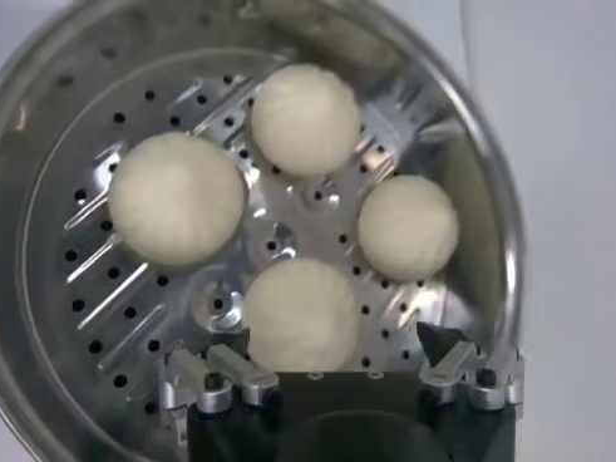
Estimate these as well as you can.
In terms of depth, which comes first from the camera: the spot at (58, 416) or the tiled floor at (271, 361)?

I can't find the tiled floor in this picture.

Is the gap between the camera and the perforated floor at (139, 320) smaller than 40 cm? (yes/no)

Yes.

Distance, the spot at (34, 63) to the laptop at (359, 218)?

I'd need a view that shows the laptop, and this one doesn't.

